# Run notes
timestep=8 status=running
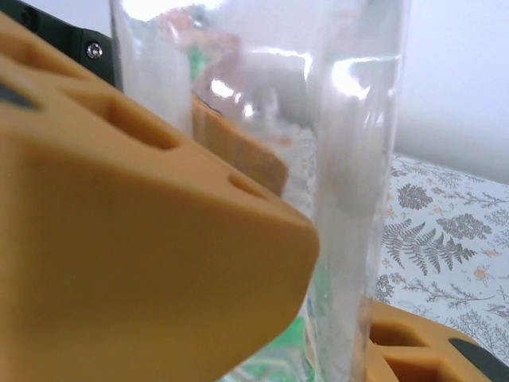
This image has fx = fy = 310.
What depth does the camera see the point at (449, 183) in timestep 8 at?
22.3 in
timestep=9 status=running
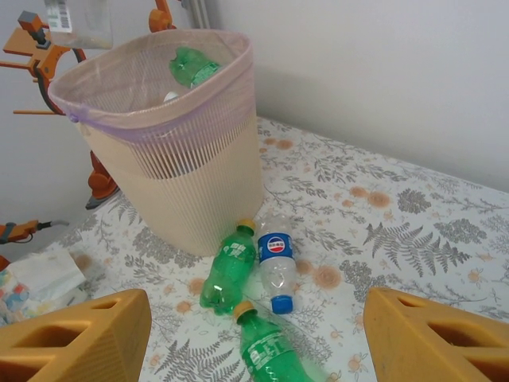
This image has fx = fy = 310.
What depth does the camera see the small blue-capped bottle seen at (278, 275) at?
18.0 in
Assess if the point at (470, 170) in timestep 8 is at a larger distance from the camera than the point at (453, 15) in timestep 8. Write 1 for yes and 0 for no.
1
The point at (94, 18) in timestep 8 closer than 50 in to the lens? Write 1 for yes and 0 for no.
1
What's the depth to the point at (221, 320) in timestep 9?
18.3 in
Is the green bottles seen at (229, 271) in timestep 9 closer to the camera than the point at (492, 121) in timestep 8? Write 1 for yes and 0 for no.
1
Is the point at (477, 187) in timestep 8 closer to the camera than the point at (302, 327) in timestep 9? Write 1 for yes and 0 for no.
0
